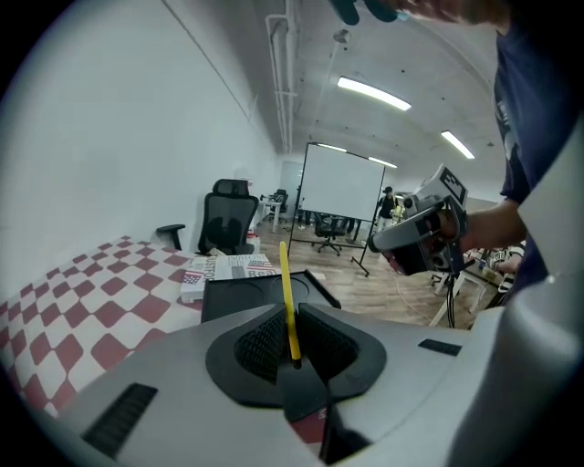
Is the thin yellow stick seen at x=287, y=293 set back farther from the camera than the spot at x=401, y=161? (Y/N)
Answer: N
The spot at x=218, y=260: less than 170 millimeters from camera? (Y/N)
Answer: N
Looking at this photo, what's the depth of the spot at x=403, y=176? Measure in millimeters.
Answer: 3958 millimeters
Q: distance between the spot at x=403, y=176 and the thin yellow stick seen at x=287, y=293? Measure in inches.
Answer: 237.5 inches
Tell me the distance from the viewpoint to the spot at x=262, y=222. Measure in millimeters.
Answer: 4129 millimeters
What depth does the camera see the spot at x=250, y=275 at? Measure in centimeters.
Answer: 36.1 centimeters
